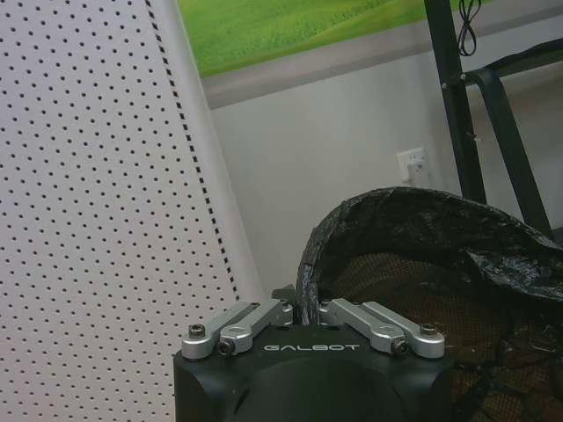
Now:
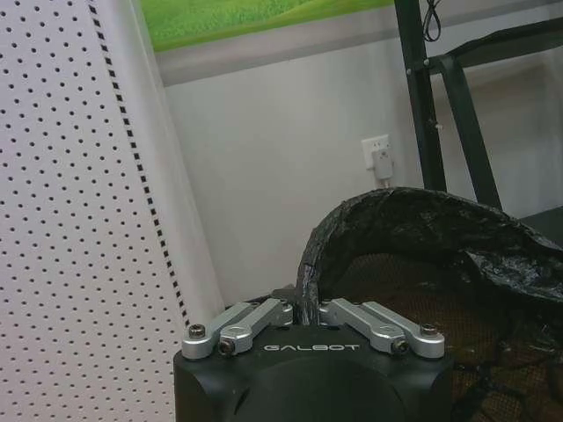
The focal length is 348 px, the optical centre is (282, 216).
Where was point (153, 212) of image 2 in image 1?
[216, 240]
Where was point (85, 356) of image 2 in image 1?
[158, 374]
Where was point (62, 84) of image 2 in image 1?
[136, 129]
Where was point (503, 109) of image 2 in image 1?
[542, 116]
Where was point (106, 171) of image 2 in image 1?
[175, 205]
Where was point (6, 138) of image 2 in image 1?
[90, 179]
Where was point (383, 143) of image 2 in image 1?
[418, 156]
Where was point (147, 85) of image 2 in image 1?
[207, 122]
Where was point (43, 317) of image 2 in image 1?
[121, 339]
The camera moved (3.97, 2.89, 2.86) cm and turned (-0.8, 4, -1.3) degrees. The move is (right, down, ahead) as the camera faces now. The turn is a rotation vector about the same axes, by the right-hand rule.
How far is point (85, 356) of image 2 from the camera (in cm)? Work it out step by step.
Match in image 1: (158, 374)
Lens distortion: small
Without the rotation = (158, 374) rotated by (0.8, -4, 1.3) degrees = (127, 369)
Shift in x = 127 - 85 = 42 px
Pixels from centre = 127 - 282 = -155 px
Depth = (focal length · move right - pixels from centre · move ahead) / shift = (348 · 3.97 - (-155) · 2.86) / 42 = (1381.56 - (-443.3)) / 42 = 1824.86 / 42 = 43.4 cm
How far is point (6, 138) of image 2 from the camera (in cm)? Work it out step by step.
Match in image 1: (90, 179)
Lens distortion: small
Without the rotation = (90, 179) rotated by (0.8, -4, 1.3) degrees = (58, 168)
Shift in x = 58 - 6 = 52 px
Pixels from centre = 58 - 282 = -224 px
Depth = (focal length · move right - pixels from centre · move ahead) / shift = (348 · 3.97 - (-224) · 2.86) / 52 = (1381.56 - (-640.64)) / 52 = 2022.2 / 52 = 38.9 cm
